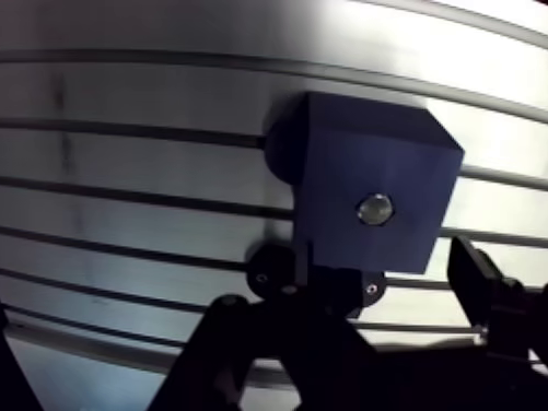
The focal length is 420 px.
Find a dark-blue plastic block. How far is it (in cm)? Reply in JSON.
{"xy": [395, 148], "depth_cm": 18.8}
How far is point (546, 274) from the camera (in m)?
0.319
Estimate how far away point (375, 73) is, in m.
0.244
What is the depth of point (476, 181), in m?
0.274
